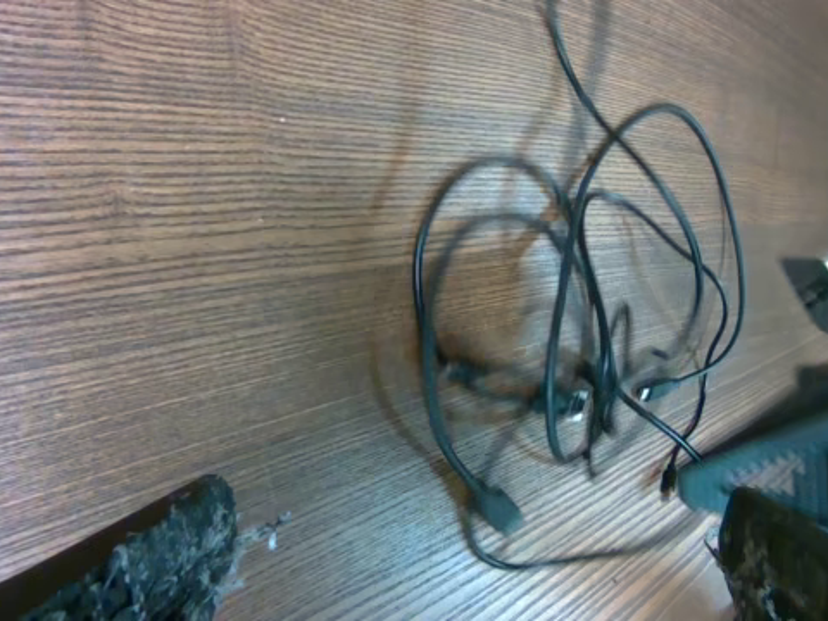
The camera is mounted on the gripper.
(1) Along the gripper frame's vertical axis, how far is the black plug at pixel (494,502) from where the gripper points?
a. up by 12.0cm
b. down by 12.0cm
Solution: b. down by 12.0cm
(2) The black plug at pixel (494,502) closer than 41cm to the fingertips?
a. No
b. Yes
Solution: b. Yes
